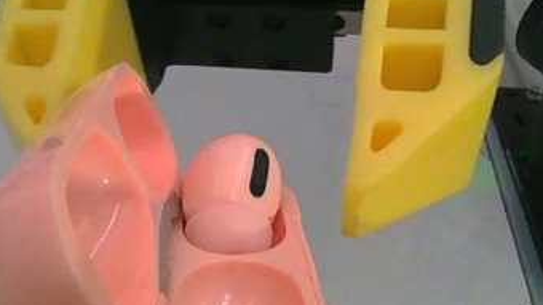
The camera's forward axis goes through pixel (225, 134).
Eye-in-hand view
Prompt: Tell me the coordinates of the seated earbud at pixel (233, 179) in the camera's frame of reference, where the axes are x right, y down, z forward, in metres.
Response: (0.001, 0.006, 0.089)

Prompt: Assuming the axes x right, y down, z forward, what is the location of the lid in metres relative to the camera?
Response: (-0.014, 0.011, 0.054)

